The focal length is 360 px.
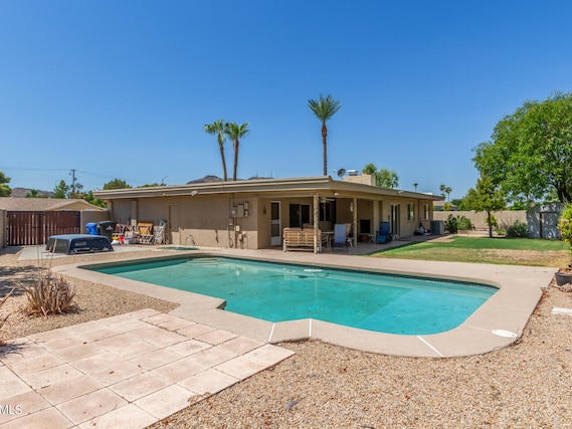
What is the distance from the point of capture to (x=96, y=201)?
1922 inches

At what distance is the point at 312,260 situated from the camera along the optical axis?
11169 millimetres

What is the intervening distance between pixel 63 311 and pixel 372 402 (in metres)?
4.73

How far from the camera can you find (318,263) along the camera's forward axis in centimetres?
1074

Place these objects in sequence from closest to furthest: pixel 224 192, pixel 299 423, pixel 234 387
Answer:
pixel 299 423
pixel 234 387
pixel 224 192

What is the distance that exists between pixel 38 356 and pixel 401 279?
786cm

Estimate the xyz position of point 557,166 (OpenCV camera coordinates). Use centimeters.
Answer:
(1403, -250, 1904)

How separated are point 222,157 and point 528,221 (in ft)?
77.4

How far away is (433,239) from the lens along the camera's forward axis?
1958 centimetres

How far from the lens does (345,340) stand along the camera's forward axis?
4235mm

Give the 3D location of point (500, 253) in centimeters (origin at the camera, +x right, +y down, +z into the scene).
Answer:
(759, 139, 1300)

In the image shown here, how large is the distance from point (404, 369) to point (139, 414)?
2.37m

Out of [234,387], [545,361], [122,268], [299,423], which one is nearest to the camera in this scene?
[299,423]

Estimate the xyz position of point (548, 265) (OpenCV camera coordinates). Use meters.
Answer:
(6.91, 1.35, 9.69)

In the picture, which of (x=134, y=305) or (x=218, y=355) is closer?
(x=218, y=355)

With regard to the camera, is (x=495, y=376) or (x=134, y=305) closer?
(x=495, y=376)

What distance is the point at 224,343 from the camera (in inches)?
161

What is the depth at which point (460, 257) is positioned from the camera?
466 inches

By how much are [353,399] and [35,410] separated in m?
2.42

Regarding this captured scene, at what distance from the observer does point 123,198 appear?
1863cm

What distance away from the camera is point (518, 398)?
2.90 m

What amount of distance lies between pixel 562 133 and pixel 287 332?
2054cm
